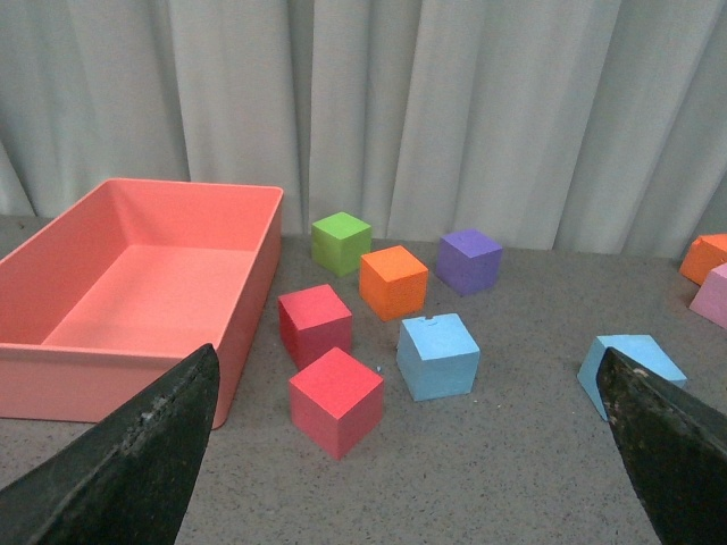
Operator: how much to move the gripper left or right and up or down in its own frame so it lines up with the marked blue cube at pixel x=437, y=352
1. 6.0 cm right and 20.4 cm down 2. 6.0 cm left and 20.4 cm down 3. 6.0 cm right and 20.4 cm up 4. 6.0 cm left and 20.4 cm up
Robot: 1
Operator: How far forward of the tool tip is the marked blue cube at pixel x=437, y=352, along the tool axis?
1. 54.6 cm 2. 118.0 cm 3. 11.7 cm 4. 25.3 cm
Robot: 4
